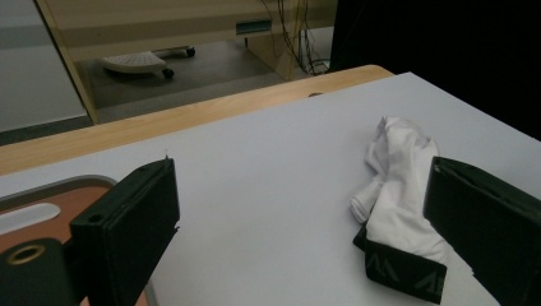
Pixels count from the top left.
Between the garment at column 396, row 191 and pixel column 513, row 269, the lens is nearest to pixel column 513, row 269.
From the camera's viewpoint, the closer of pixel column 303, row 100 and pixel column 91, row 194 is pixel column 91, row 194.
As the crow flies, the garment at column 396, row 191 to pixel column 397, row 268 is 8.1 cm.
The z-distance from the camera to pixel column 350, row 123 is 48.1 cm.
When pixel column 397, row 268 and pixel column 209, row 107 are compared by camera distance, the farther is pixel column 209, row 107.
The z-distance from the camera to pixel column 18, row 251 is 5.7 cm.
